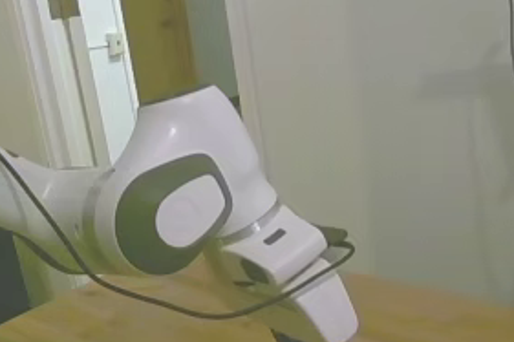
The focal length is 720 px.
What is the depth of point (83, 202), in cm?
58.7
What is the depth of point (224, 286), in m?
0.752
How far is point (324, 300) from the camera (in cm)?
61.8
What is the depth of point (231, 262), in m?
0.640
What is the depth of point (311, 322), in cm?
61.5
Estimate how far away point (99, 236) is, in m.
0.564
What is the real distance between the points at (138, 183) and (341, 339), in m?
0.223
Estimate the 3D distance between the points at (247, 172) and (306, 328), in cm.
14.8
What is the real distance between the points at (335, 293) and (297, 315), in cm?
4.4
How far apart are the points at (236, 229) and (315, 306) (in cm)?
9.6
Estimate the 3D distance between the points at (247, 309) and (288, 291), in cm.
13.5
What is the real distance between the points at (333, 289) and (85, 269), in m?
0.215
